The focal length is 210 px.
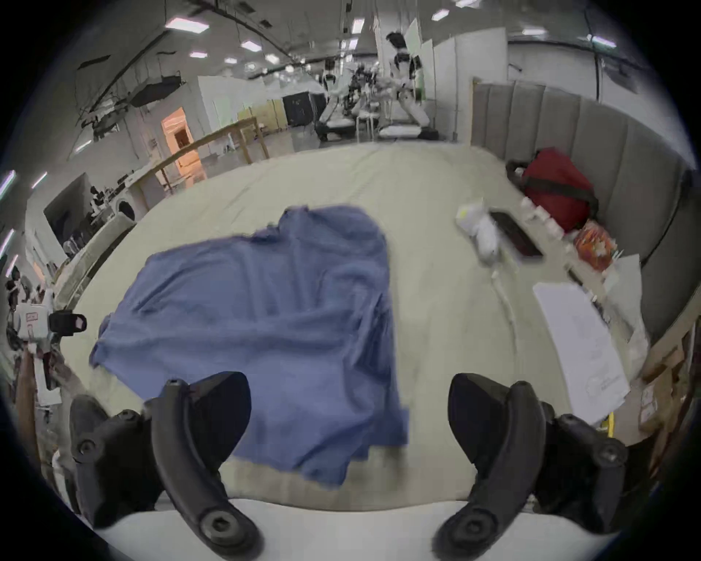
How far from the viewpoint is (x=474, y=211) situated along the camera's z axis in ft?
1.021

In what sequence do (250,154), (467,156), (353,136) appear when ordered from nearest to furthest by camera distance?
(467,156), (353,136), (250,154)

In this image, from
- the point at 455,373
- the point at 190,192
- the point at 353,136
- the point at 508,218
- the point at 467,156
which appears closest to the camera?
the point at 455,373

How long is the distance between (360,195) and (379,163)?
25.7 cm

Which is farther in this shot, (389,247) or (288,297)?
(389,247)

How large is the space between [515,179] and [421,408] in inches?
25.02

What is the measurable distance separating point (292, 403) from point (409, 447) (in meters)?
0.117

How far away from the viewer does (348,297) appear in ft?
0.796

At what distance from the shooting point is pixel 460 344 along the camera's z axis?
0.202m

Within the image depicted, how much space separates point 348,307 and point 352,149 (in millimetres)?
814

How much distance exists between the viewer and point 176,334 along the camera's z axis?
0.232 metres

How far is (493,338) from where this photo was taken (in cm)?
19.8

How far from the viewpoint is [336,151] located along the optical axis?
798 mm

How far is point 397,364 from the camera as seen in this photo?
0.199 meters

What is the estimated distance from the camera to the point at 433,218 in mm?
361

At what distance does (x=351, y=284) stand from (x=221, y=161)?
21.323 ft

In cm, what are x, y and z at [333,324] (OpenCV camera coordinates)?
(-1.8, 4.7, 22.0)

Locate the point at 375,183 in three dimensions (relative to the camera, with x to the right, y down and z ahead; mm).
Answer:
(62, -245, 487)

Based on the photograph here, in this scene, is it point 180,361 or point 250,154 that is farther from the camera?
point 250,154

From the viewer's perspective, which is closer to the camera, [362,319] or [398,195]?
[362,319]

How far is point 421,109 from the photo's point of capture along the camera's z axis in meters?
1.689

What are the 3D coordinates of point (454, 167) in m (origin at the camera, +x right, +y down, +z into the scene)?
(0.332, -0.360, 0.546)

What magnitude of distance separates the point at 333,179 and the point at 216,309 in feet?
1.500
